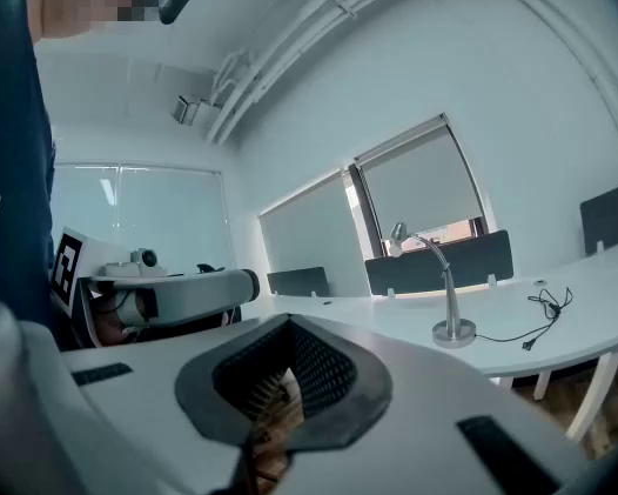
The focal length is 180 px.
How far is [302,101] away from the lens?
4.512 feet

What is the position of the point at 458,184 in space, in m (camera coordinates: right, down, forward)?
(0.951, -0.374, 0.901)

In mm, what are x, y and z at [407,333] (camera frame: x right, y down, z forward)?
(377, 333, 617)

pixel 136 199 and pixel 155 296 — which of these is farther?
pixel 136 199

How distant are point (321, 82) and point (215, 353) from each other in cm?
190.6

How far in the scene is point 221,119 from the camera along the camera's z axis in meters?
1.55

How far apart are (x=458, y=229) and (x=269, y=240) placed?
6.218 feet

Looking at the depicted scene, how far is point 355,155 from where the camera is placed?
1253 mm

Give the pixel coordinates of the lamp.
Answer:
(449,293)

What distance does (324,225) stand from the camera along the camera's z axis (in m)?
1.54

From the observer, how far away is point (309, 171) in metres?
1.44

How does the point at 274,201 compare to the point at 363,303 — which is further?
the point at 274,201

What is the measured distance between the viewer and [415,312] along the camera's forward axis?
768mm

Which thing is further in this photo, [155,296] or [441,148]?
[441,148]

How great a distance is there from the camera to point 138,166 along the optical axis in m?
1.28

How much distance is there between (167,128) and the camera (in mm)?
1490

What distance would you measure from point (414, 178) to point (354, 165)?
0.49 m

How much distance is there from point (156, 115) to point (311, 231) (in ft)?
7.84
